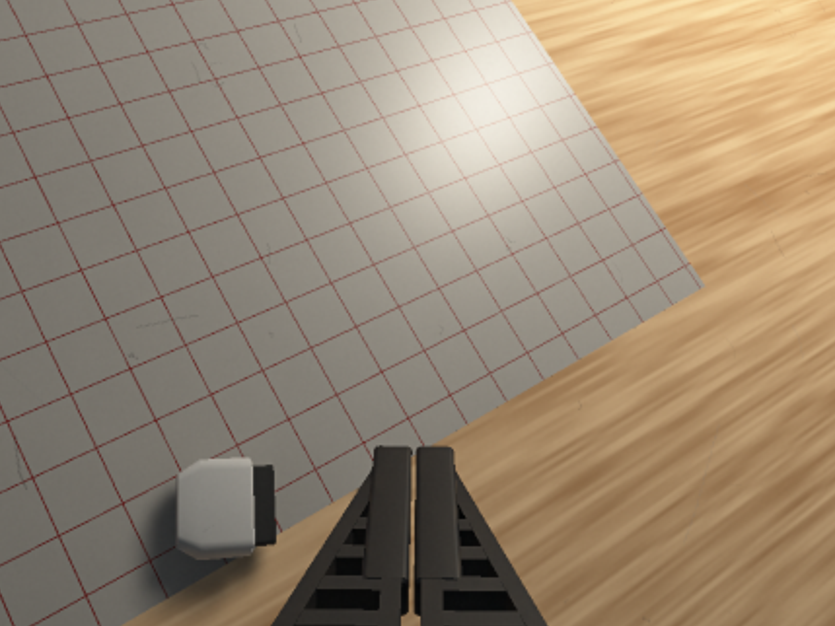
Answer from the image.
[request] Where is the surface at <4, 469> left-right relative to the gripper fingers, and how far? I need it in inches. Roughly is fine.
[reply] left: 4
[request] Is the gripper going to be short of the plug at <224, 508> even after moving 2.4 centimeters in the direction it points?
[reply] Yes
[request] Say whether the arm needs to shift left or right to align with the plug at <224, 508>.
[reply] left
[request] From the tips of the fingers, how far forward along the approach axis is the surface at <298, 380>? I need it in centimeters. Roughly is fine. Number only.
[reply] 10
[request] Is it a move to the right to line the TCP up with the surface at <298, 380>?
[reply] No
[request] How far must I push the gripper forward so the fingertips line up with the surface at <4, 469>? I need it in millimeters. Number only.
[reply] 57
